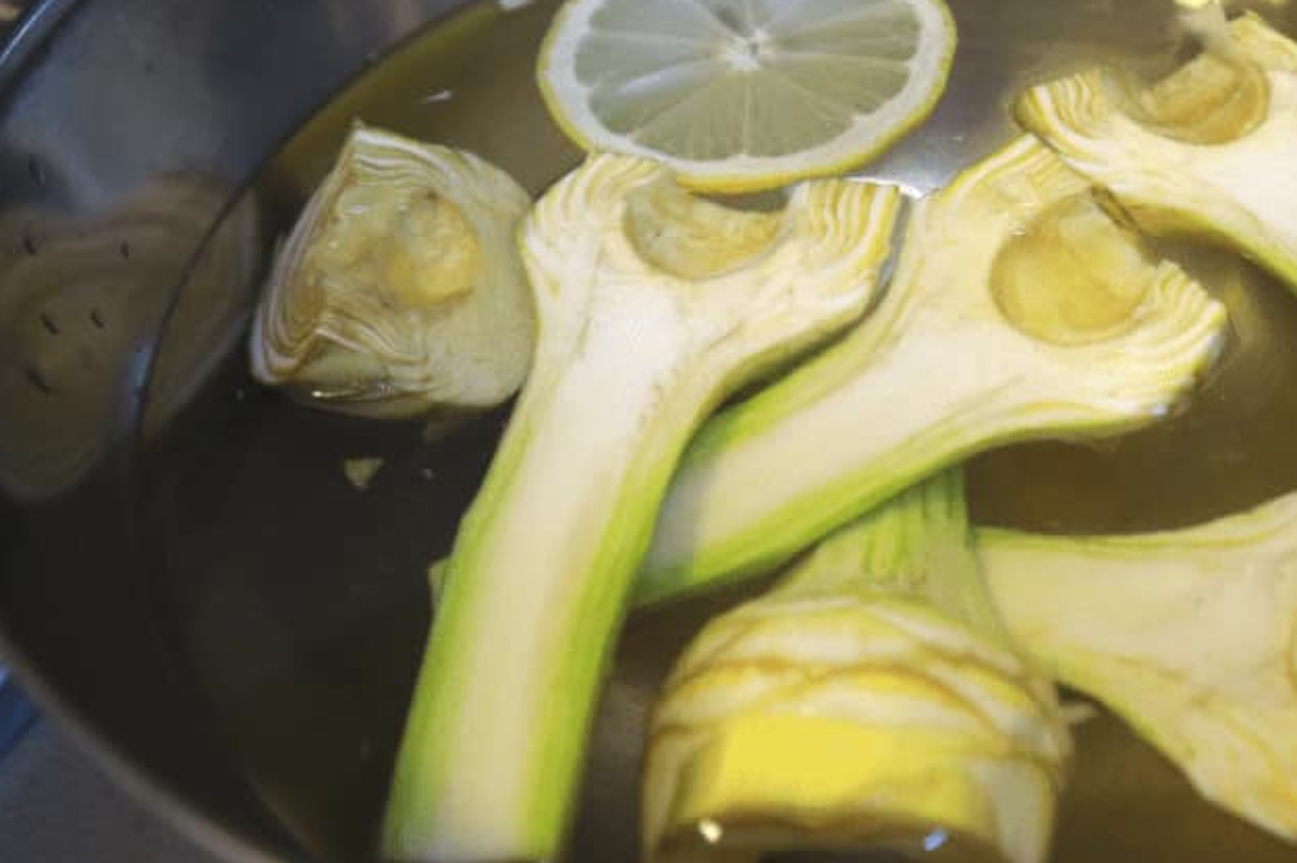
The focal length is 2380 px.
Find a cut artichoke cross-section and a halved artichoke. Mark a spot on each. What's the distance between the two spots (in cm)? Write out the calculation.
Cut artichoke cross-section: pixel (598, 474), depth ≈ 28.8 cm
Halved artichoke: pixel (399, 285), depth ≈ 31.2 cm
Offset in the image plane ≈ 3.8 cm
Depth offset = 31.2 − 28.8 = 2.4 cm
Total distance = √(offset in the image plane² + depth offset²) = √(3.8² + 2.4²) = 4.5 cm
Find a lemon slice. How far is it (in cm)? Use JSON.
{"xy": [748, 57], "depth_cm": 35.9}
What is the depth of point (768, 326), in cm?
30.3
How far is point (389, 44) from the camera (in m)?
0.364
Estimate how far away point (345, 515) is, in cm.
30.2
